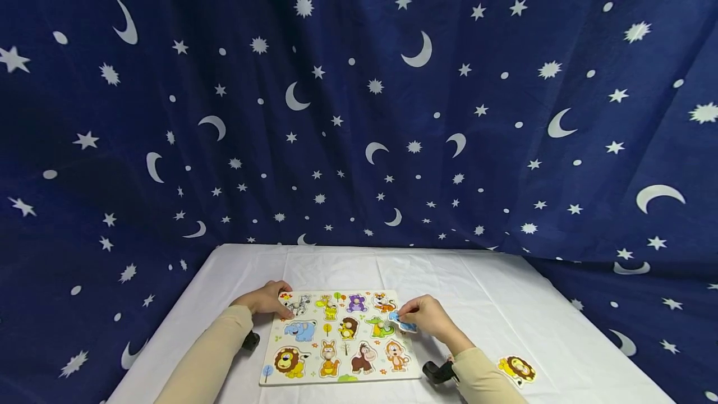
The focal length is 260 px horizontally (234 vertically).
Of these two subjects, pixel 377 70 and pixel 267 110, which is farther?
pixel 267 110

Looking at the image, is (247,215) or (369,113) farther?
(247,215)

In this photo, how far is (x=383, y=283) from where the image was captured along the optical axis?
0.706 metres

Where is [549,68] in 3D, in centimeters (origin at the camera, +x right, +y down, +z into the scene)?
(38.2, -28.9, 50.2)

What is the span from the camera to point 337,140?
2.081 ft

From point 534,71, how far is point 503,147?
0.175m

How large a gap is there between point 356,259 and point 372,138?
0.409m

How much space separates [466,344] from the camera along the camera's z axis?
0.440 meters

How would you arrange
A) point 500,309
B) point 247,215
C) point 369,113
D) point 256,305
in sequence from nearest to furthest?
point 256,305 < point 369,113 < point 500,309 < point 247,215

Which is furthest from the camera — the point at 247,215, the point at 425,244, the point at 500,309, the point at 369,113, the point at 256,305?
the point at 425,244

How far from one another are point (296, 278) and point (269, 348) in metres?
0.206

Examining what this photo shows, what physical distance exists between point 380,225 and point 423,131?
13.42 inches

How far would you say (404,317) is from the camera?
0.547 m

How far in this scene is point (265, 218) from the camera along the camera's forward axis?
768 mm

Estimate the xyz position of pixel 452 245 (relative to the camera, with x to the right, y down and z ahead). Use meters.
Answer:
(0.335, 0.161, 0.867)

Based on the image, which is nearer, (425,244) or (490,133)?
(490,133)

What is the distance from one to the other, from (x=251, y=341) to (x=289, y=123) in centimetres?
52.3

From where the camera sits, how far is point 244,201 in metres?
0.737

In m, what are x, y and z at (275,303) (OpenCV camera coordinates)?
(-0.165, 0.238, 0.549)

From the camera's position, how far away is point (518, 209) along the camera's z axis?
0.672 m

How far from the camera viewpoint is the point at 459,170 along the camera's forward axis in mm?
675

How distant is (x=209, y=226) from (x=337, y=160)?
0.406m

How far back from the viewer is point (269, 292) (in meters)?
0.567
